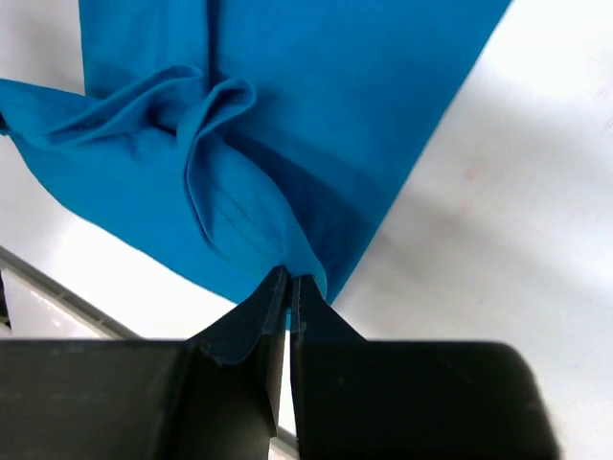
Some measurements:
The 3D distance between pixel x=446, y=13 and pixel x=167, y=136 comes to 15.1 centimetres.
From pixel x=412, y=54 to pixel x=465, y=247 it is 10.4 centimetres.
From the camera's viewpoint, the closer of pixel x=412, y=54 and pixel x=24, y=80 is pixel x=412, y=54.
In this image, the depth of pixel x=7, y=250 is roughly 40.1 centimetres.
